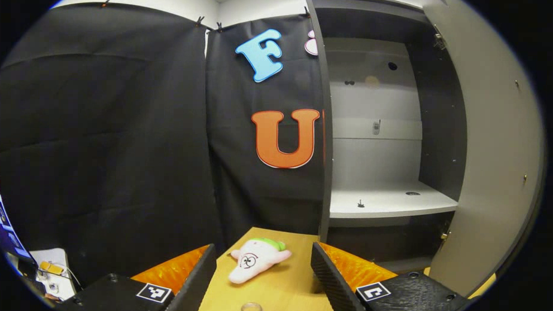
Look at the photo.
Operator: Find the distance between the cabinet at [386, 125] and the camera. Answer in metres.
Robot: 0.529m
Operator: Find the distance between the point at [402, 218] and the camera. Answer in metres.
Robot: 0.528m
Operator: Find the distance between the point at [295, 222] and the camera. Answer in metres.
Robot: 0.852m
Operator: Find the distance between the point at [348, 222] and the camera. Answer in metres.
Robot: 0.587m
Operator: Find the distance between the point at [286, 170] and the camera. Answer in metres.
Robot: 0.850m
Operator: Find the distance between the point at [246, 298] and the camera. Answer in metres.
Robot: 0.389m
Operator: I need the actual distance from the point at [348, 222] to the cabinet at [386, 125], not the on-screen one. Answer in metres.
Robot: 0.391m
